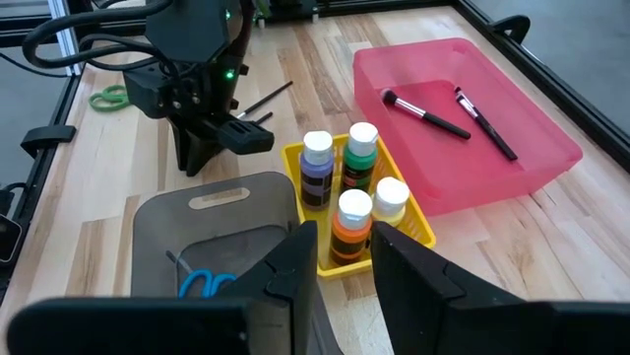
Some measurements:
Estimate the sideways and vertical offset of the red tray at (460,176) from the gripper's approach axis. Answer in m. 0.173 meters to the right / 0.085 meters down
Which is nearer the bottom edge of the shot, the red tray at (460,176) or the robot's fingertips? the robot's fingertips
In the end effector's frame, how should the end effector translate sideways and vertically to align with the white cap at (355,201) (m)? 0.021 meters to the right / 0.052 meters down
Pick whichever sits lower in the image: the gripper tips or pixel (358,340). pixel (358,340)
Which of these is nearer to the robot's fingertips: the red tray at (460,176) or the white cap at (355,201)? the white cap
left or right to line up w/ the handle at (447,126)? right
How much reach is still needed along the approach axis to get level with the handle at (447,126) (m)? 0.347 meters
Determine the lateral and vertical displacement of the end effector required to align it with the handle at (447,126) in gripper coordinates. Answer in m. 0.173 meters to the right / 0.034 meters down
